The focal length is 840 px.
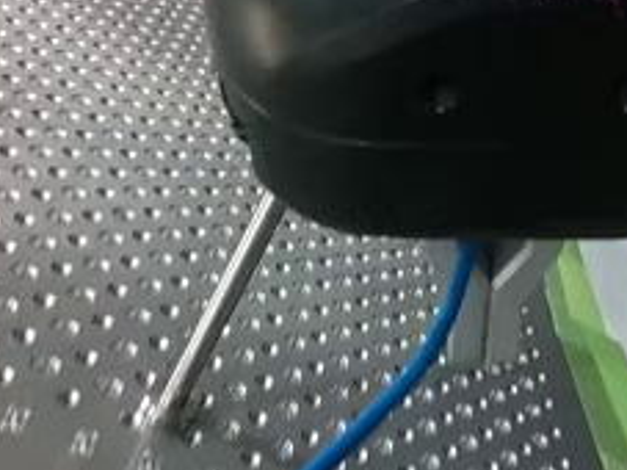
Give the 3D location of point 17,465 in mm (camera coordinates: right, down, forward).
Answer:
(-81, 64, 241)

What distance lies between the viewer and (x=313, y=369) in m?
0.34

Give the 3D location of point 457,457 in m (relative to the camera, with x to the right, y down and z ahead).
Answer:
(0.057, 0.089, 0.325)

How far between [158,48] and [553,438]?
32.2 centimetres

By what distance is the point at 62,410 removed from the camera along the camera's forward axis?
26.3cm

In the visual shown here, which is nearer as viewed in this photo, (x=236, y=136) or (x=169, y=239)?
(x=169, y=239)

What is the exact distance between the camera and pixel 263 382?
31.6cm

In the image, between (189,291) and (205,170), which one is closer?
(189,291)

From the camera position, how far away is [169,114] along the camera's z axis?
1.500ft

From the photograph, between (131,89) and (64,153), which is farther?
(131,89)

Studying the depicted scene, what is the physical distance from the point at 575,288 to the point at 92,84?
30.3 centimetres

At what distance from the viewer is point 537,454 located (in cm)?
35.0

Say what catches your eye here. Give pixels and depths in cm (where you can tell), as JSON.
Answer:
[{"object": "blue cable", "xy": [357, 438]}, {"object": "thin upright post", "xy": [222, 316], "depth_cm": 26.0}]

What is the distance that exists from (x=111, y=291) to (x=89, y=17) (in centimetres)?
24.2

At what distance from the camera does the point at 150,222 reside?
1.206 ft

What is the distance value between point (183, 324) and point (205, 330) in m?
0.06

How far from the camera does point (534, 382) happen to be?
39.9cm

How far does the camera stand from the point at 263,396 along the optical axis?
306mm
